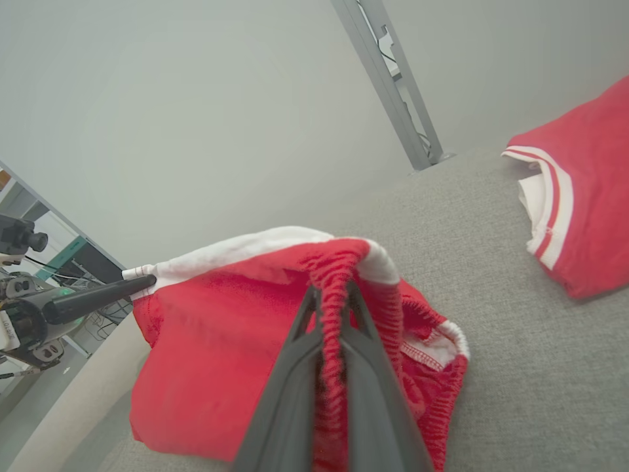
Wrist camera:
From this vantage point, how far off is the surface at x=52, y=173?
Looks like 86.6 centimeters.

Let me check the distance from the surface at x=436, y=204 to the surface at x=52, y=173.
About 100.7 centimeters.

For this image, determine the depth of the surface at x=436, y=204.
Depth: 29.5 centimeters.

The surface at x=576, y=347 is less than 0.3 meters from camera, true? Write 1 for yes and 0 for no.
1

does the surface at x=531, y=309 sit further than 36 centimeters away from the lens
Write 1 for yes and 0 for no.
0

